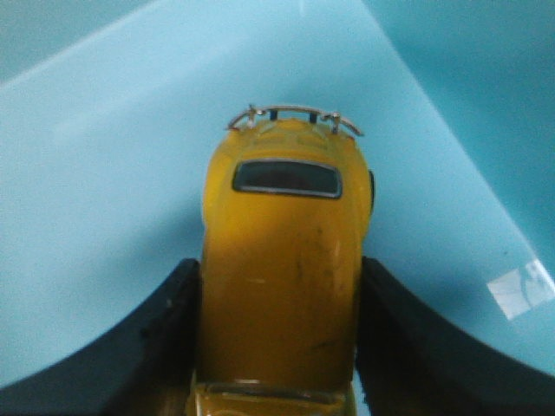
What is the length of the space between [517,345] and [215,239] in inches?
5.02

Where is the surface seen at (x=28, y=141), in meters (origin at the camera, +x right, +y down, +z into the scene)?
(-0.107, -0.021, 0.186)

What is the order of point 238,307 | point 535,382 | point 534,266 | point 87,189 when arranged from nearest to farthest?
point 535,382 < point 238,307 < point 534,266 < point 87,189

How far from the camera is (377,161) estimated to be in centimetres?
17.2

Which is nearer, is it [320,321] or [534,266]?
[320,321]

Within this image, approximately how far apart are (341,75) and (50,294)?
0.490 ft

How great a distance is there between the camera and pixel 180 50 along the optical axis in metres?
0.185

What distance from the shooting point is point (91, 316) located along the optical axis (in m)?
0.174

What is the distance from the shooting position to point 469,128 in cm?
16.3

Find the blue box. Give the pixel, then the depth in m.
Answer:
(104, 173), 0.181 m

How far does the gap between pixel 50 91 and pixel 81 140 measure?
0.027 m

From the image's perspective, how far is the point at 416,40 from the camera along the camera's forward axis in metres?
0.165

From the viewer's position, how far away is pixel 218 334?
0.275ft

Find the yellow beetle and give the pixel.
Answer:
[281, 269]

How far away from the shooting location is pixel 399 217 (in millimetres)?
168

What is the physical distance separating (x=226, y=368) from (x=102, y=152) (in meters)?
0.124

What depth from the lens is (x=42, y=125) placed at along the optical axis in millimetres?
186

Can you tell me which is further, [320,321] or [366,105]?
[366,105]

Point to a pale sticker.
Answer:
(519,291)

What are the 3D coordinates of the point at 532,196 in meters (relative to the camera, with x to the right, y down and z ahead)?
(0.088, 0.002, 0.149)
